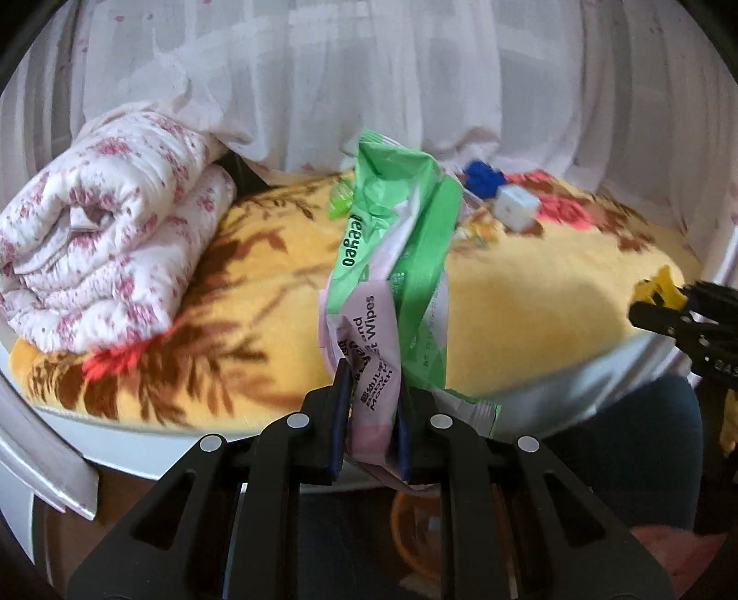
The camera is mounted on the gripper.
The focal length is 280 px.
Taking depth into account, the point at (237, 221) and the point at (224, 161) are 27.6 cm apart.
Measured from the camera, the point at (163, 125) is 32.7 cm away.
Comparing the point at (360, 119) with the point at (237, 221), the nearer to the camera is the point at (237, 221).
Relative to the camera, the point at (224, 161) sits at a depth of 63.5 cm.
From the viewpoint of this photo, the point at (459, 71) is 51.6 cm away.
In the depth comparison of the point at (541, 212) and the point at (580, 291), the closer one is the point at (580, 291).
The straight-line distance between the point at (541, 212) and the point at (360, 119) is 48.9 cm.
